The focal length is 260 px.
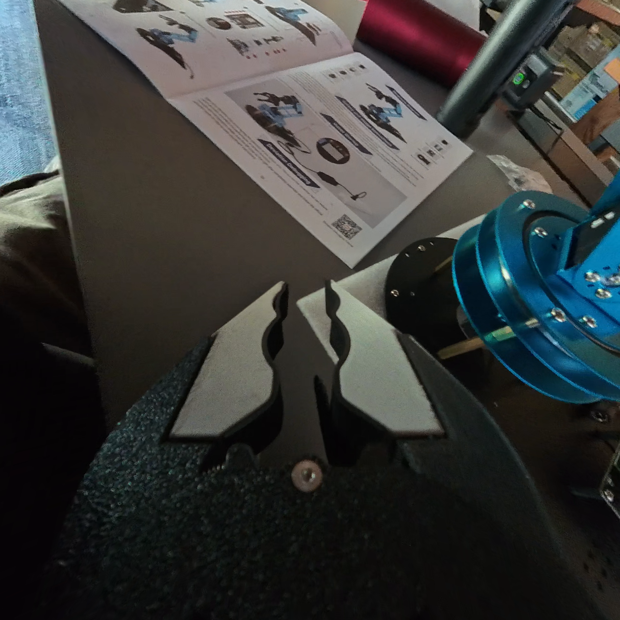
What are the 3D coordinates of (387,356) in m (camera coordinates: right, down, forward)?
(0.025, 0.015, 0.085)

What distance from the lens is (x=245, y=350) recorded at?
0.088m

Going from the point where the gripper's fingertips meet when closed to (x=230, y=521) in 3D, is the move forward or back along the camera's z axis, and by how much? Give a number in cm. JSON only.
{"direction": "back", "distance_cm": 10.7}

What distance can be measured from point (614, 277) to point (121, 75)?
0.351m

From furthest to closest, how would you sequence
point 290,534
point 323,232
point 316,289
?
point 323,232 > point 316,289 > point 290,534

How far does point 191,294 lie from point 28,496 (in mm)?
108

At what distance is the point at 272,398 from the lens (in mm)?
72

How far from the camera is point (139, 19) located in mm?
242

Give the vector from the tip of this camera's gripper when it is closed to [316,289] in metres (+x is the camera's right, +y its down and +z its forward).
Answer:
(0.005, 0.001, 0.032)

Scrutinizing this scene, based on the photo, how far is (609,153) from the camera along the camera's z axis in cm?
111.2

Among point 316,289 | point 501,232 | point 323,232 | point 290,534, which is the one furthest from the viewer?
point 323,232

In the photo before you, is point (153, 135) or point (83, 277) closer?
point (83, 277)

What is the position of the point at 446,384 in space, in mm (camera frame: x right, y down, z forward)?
(40, 22, 76)

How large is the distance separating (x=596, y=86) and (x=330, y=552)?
455.9cm

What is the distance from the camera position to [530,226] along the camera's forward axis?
14.0 cm

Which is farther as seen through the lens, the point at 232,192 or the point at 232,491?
the point at 232,192

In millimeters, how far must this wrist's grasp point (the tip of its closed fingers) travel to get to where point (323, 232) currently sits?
72

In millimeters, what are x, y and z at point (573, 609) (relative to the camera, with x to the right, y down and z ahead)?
(40, 45, 39)

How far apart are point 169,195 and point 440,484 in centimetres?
21.3

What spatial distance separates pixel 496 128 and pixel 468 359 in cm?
40.9

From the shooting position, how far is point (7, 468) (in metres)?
0.105

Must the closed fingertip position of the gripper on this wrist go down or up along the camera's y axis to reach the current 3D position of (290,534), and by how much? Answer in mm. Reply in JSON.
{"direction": "down", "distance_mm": 53}

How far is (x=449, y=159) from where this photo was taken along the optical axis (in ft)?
1.025

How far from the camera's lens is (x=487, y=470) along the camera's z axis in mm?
56

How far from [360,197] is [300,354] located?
0.160 metres

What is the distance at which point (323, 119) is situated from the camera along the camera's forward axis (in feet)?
0.883

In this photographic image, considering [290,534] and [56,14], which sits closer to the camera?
[290,534]
